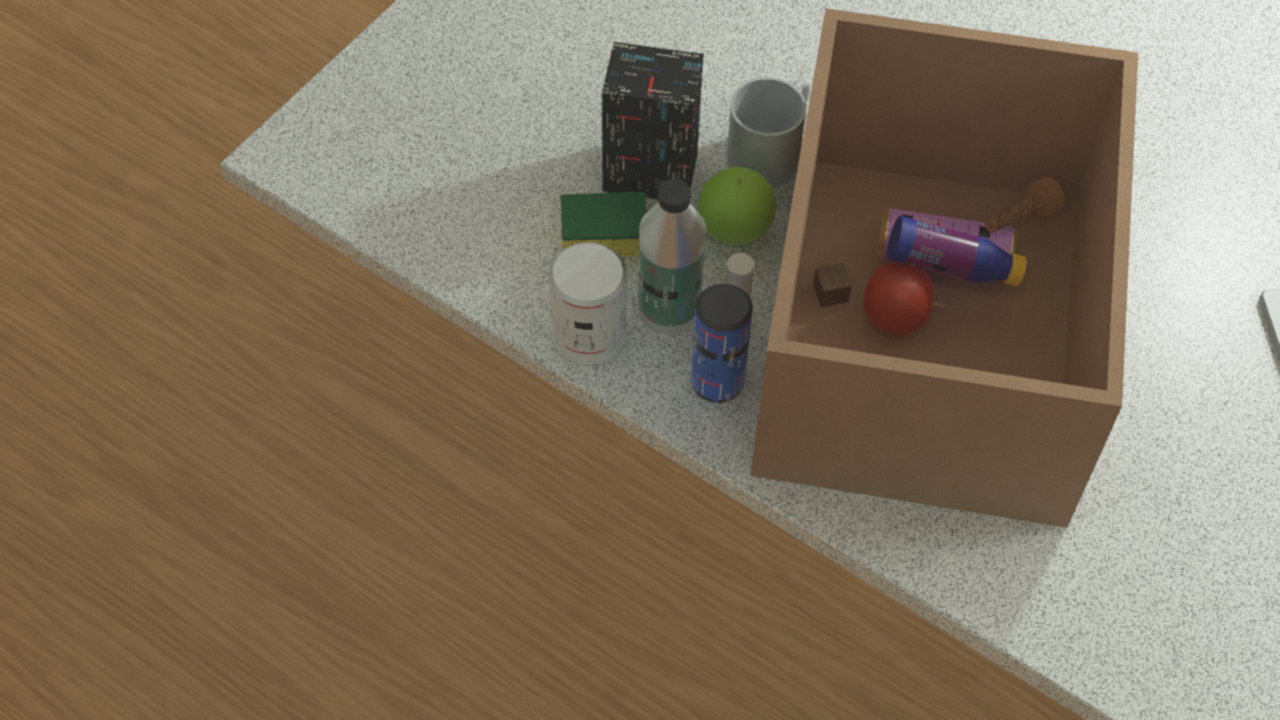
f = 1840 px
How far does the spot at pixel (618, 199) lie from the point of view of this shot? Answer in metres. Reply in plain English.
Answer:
Estimated at 1.88 m.
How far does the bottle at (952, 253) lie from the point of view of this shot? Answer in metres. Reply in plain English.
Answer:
Estimated at 1.78 m.
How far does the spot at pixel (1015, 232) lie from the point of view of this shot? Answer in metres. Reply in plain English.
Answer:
Estimated at 1.84 m.
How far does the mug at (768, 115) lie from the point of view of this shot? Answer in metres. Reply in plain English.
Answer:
Estimated at 1.95 m.
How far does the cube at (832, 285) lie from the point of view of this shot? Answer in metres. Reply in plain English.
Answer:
Estimated at 1.83 m.
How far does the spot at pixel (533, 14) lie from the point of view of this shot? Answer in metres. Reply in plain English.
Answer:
Estimated at 2.07 m.
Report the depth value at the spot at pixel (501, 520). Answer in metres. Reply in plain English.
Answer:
2.52 m, roughly.
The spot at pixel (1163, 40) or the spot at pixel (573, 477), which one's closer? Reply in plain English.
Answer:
It looks like the spot at pixel (1163, 40) is nearer.
